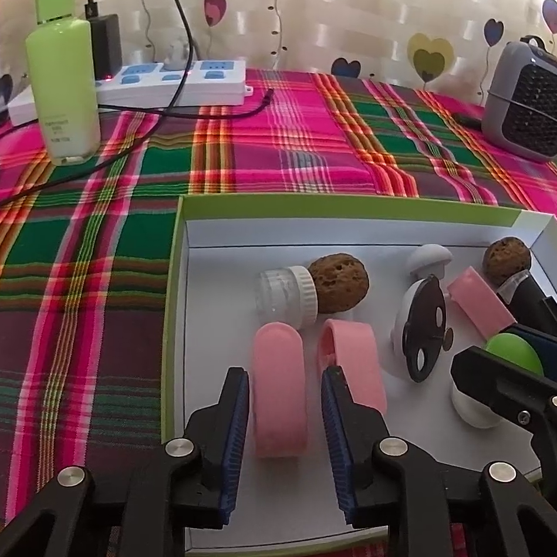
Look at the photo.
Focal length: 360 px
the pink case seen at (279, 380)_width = 0.7 in
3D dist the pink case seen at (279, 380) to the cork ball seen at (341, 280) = 2.3 in
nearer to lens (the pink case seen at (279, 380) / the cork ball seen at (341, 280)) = The pink case
